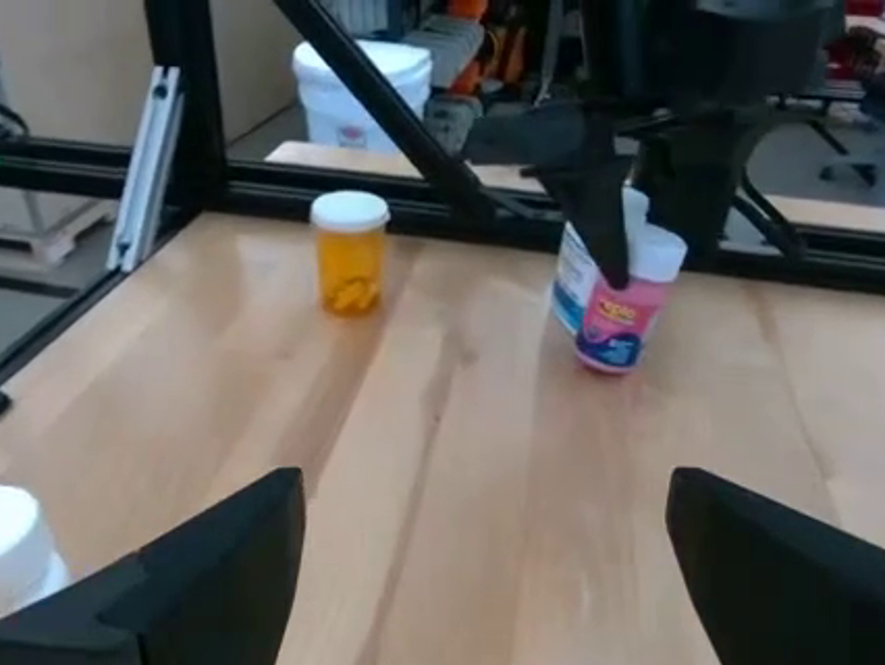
**Question:** Are my jaws positioned on the right of the pale round cap near column 350, row 210? Return a boolean.
**Answer:** true

**Question:** Does the straight-line distance between the gripper's fingertips and the bottle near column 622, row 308 exceed 10 cm? Return a boolean.
**Answer:** true

**Question:** gripper goes 20 cm forward, fingertips short of the pale round cap near column 350, row 210? Return a boolean.
**Answer:** true

